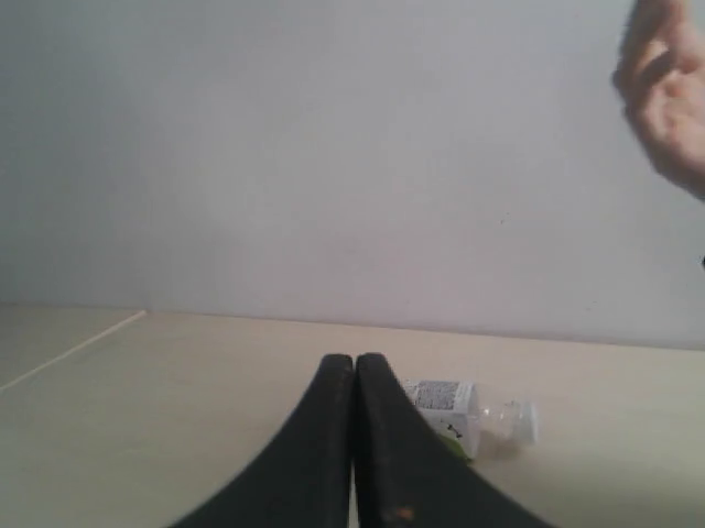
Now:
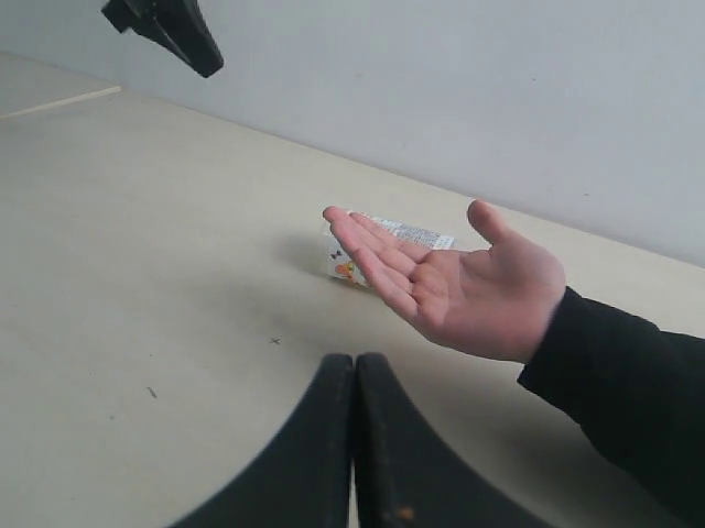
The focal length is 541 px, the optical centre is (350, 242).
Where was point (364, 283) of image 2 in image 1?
hidden
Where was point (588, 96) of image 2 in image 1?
[552, 224]
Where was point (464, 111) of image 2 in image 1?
[450, 260]
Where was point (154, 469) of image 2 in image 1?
out of view
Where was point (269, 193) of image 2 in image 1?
[291, 376]
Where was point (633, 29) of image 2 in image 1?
[569, 163]
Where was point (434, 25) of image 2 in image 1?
[402, 197]
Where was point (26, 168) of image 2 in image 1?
[67, 407]
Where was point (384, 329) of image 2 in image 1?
hidden
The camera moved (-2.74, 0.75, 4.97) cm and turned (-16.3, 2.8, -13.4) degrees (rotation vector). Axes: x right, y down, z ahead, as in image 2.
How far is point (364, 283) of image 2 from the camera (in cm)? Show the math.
Match in image 1: hidden, so can't triangulate
Depth by eye ≈ 53.6 cm
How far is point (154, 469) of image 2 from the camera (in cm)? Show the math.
Match in image 1: out of view, so can't triangulate
Depth by eye ≈ 36.4 cm
